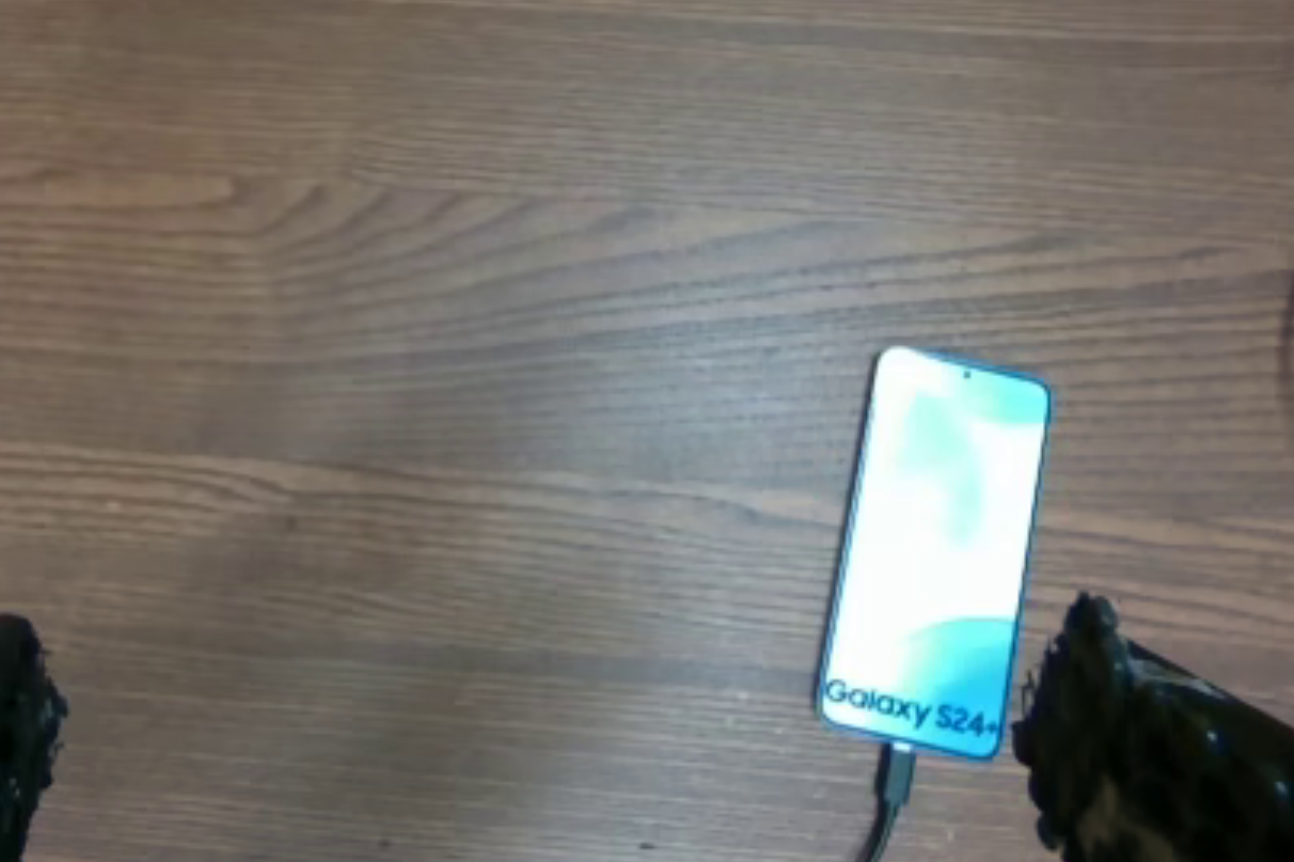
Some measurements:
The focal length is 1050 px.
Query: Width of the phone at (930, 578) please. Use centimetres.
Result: approx. 7.5 cm
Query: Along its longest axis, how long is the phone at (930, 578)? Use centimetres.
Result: approx. 15.7 cm
